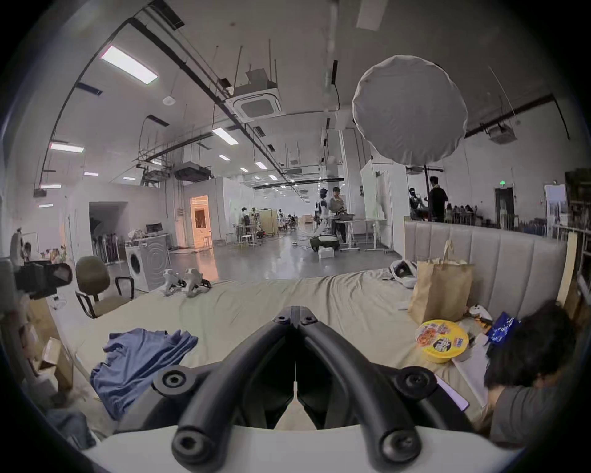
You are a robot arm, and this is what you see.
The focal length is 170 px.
Let me know the depth of the surface at 216,216. (in meters) 7.12 m
Let me know the depth of the surface at 343,309. (in meters) 0.75 m
Let me know the depth of the surface at 189,321. (in meters) 0.68 m
